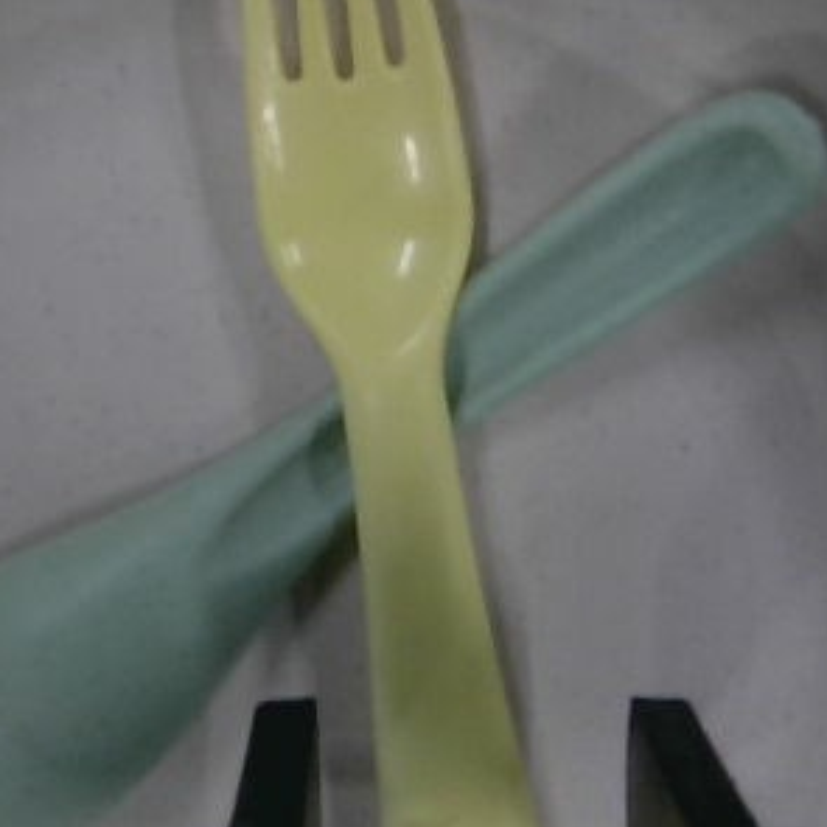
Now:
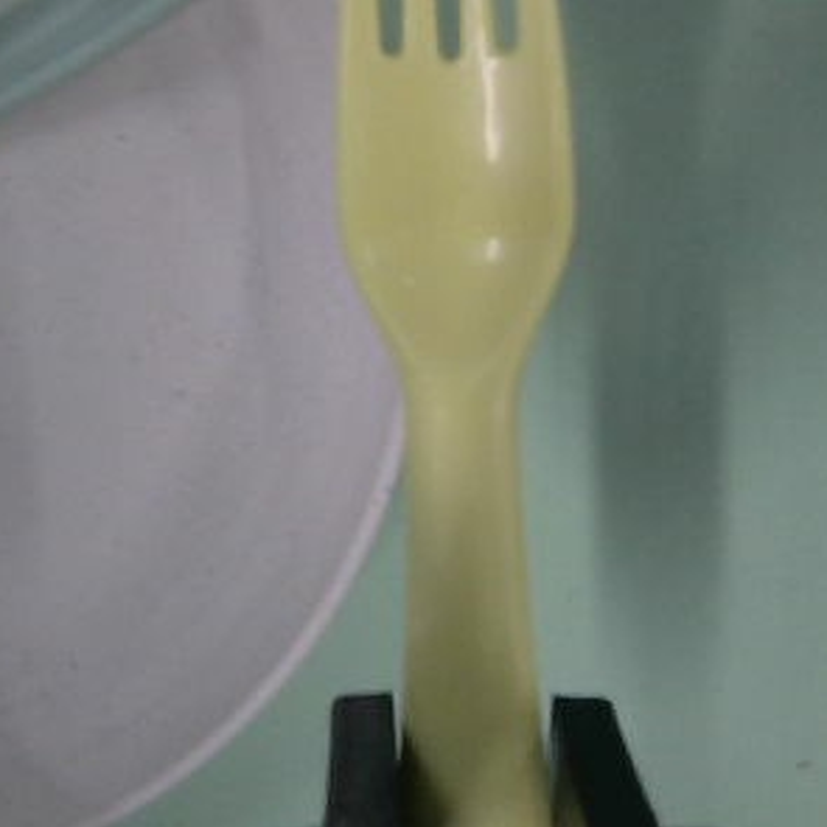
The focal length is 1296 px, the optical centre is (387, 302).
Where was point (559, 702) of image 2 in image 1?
on the gripper
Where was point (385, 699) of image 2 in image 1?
on the gripper
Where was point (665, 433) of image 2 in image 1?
out of view
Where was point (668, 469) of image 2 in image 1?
out of view
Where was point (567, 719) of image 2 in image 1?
on the gripper
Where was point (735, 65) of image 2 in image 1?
out of view
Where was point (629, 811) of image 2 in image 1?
on the gripper
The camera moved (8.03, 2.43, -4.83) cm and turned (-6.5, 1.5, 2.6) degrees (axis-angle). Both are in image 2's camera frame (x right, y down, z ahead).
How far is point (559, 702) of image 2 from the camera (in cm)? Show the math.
Same point in image 1: it moves with the camera, so can't triangulate
Depth by eye ≈ 15.4 cm
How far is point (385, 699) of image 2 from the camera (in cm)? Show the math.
Same point in image 1: it moves with the camera, so can't triangulate
Depth by eye ≈ 15.5 cm
